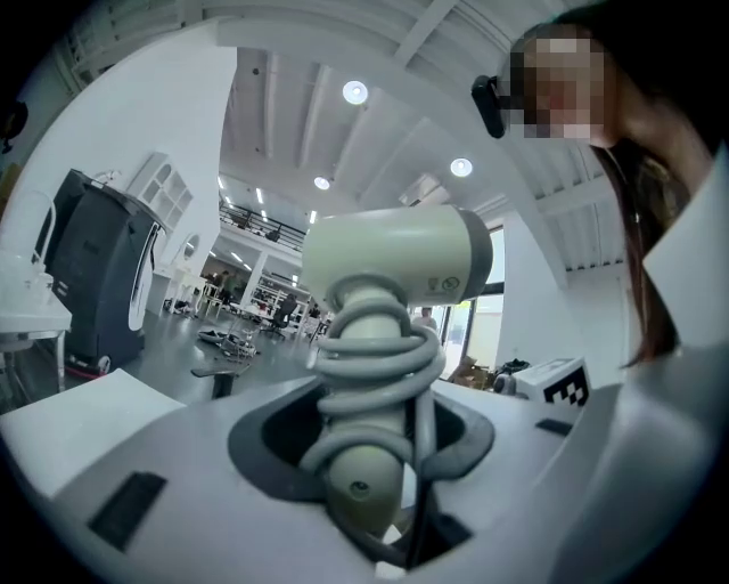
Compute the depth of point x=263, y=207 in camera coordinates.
I'd estimate 7.219 meters.

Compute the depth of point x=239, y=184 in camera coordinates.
I'd estimate 5.733 meters.

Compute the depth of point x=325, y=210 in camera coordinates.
I'd estimate 6.637 meters.

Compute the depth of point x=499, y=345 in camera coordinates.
I'd estimate 2.659 meters.

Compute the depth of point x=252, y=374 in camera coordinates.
I'd estimate 1.520 meters.

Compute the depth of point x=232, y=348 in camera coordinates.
I'd estimate 1.795 meters.

